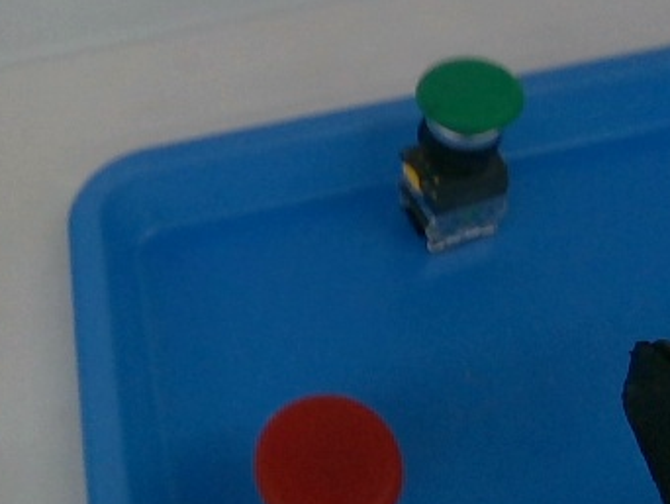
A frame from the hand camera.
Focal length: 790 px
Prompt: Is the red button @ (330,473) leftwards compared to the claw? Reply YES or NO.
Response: NO

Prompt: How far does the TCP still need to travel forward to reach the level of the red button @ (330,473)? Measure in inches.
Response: ~2.4 in

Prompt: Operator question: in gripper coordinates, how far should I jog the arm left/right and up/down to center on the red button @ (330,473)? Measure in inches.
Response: right 0.6 in and down 3.6 in

